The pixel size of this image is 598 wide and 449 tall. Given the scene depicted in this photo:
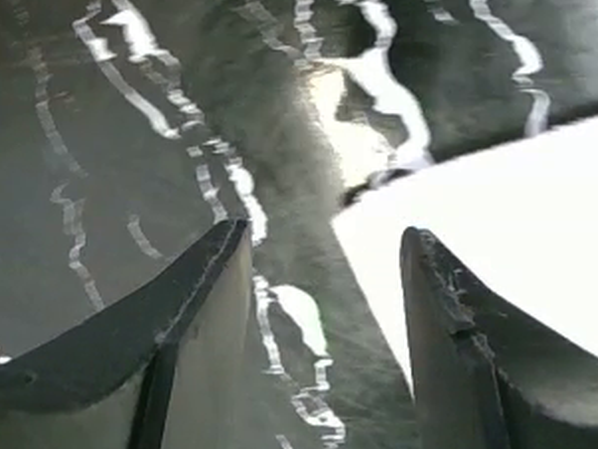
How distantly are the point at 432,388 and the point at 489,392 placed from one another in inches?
1.44

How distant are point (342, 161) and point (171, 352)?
145 millimetres

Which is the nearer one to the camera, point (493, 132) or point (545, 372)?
point (545, 372)

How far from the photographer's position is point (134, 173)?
240mm

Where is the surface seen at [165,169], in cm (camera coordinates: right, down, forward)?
(-4.0, -1.7, 23.8)

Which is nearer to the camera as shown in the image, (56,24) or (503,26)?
(503,26)

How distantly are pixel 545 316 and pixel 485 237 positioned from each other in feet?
0.101

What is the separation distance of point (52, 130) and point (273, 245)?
7.7 cm

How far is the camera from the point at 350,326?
247mm

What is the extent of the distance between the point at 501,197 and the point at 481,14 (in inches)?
2.06

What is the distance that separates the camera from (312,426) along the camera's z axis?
0.266 metres

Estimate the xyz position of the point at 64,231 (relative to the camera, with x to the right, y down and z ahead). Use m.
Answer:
(-0.075, 0.002, 0.254)

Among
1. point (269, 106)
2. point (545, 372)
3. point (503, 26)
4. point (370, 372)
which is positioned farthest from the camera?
point (370, 372)

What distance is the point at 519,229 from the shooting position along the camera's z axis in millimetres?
221

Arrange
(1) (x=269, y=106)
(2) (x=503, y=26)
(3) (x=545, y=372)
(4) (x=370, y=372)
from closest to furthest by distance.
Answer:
(3) (x=545, y=372), (2) (x=503, y=26), (1) (x=269, y=106), (4) (x=370, y=372)

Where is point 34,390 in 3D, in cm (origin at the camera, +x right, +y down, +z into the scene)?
(-2.3, 1.4, 7.1)

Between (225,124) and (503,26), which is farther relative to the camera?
(225,124)

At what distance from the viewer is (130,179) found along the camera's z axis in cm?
24.1

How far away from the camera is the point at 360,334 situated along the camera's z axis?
0.248 metres

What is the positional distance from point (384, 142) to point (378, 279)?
1.72 inches

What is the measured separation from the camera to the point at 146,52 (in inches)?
8.79

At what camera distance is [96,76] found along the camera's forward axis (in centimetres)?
23.0

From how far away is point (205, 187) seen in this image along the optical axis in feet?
0.778
